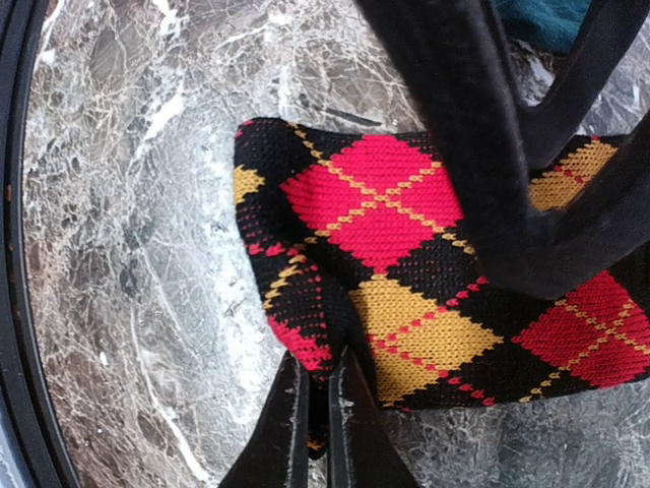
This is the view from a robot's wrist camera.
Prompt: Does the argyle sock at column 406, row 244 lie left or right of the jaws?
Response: Right.

